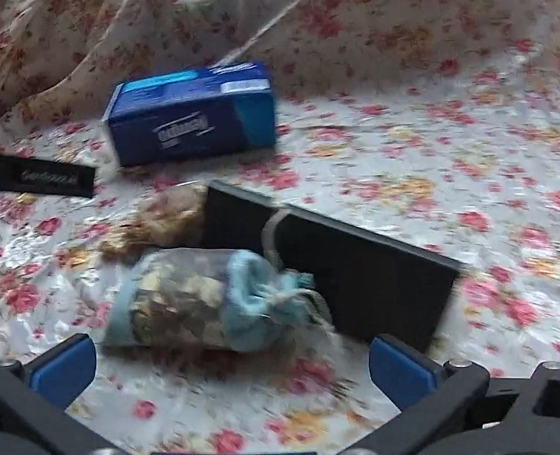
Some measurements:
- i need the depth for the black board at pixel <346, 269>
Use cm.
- 23.8 centimeters.
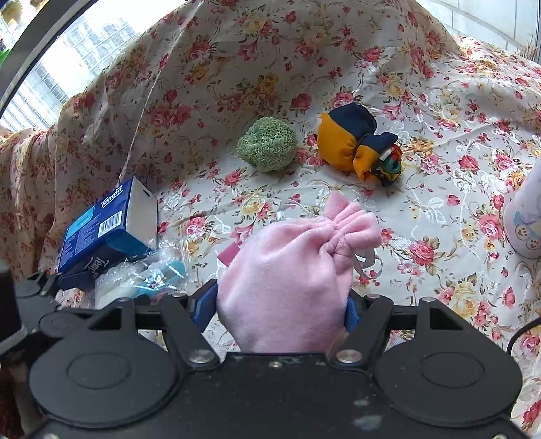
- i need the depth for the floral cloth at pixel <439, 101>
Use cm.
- 25.3 centimeters.
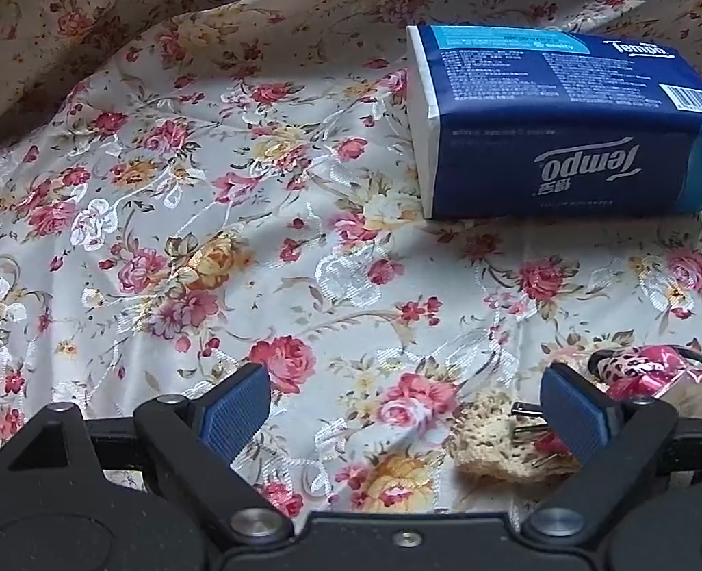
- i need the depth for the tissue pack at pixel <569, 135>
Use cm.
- 18.5 centimeters.
